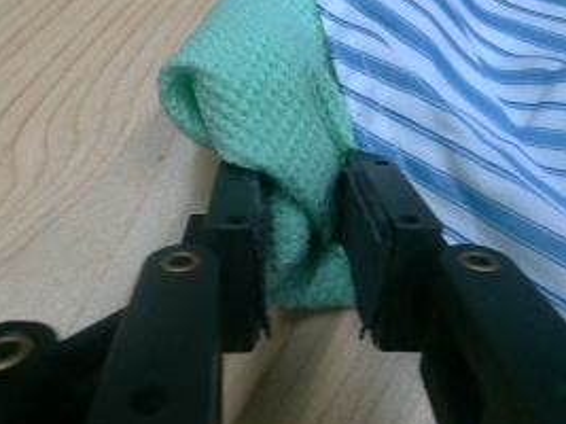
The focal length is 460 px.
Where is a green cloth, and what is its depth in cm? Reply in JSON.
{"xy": [295, 147], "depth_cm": 9.5}
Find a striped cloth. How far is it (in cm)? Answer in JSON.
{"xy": [545, 104], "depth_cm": 11.6}
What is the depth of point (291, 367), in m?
0.098
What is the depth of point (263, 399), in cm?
9.5
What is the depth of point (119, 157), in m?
0.118
